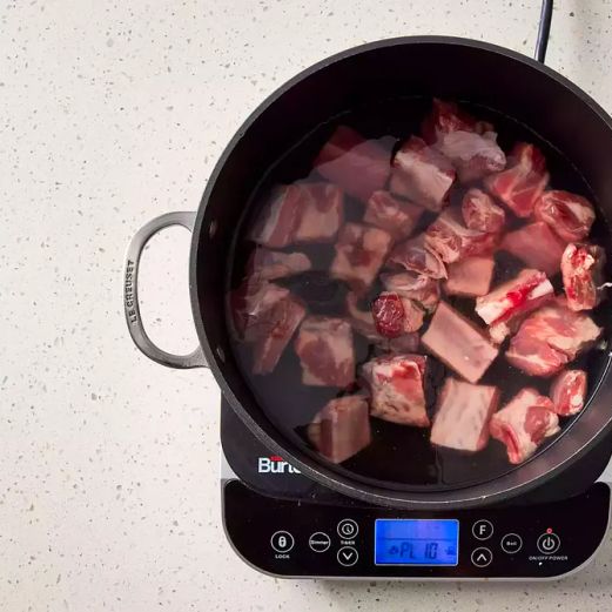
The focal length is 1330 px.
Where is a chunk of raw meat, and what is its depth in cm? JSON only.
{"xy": [551, 340], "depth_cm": 100.2}
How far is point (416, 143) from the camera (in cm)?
102.5
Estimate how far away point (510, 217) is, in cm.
102.4
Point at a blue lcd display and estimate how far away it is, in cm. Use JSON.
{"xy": [416, 542], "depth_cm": 99.5}
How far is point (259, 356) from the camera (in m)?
0.998
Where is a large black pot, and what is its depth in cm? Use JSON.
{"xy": [505, 98], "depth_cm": 101.6}
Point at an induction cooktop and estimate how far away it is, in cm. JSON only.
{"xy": [408, 537], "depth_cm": 99.5}
